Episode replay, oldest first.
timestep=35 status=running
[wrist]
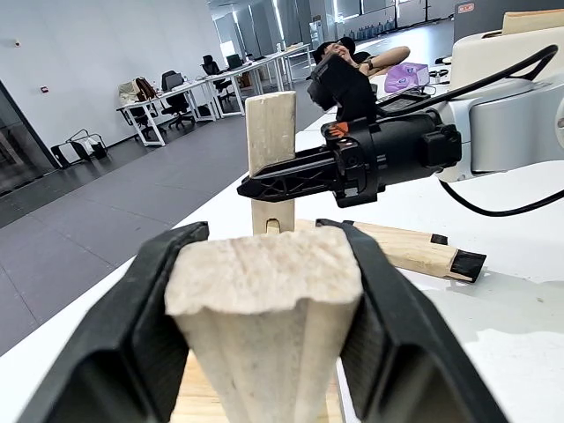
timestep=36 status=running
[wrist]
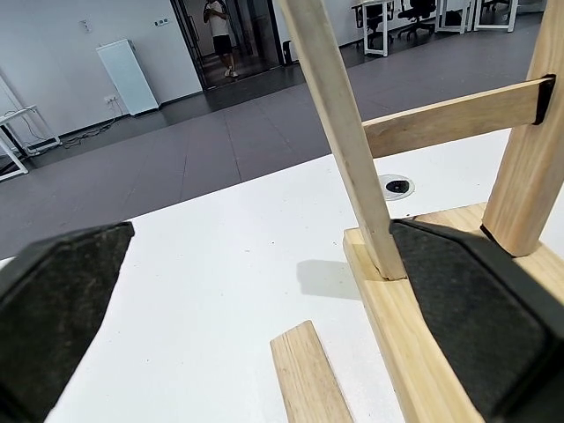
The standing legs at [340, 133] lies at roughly 16 cm from the camera.
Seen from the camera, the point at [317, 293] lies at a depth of 26 cm.
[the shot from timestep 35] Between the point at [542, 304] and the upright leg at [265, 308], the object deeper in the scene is the point at [542, 304].
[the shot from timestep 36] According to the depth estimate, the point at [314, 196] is 40 cm from the camera.
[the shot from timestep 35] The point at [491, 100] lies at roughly 19 cm from the camera.
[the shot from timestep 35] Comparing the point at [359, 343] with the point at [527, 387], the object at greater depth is the point at [527, 387].
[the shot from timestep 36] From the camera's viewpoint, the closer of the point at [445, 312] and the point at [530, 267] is the point at [445, 312].
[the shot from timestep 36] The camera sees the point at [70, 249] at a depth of 7 cm.
